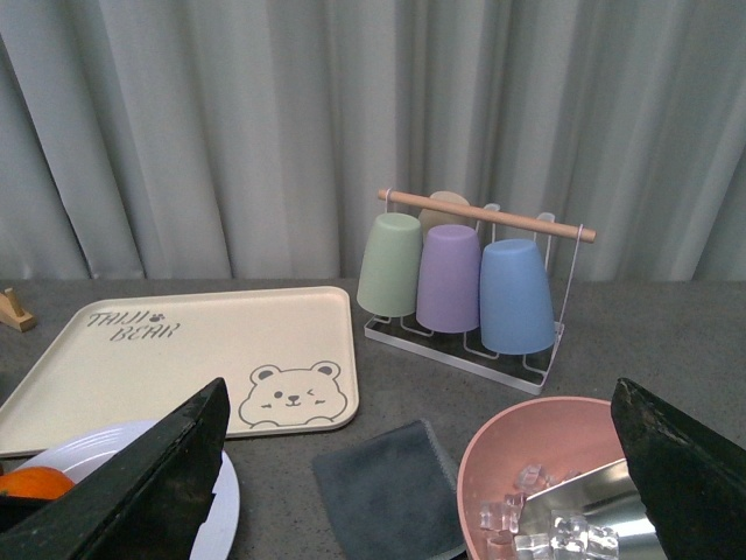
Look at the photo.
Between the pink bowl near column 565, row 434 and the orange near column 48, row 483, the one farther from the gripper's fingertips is the orange.
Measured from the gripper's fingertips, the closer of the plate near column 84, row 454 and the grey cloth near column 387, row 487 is the grey cloth.
